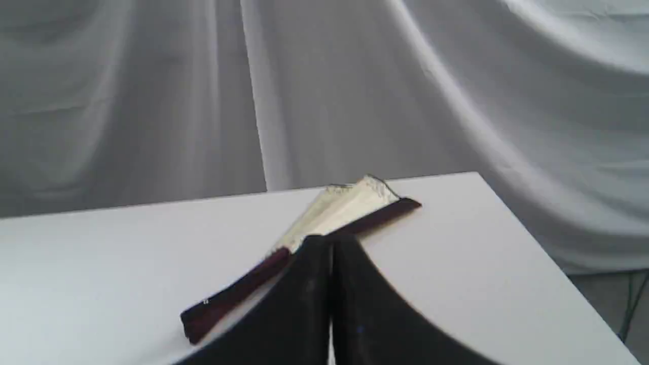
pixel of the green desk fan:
Green desk fan not found
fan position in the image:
(325, 223)
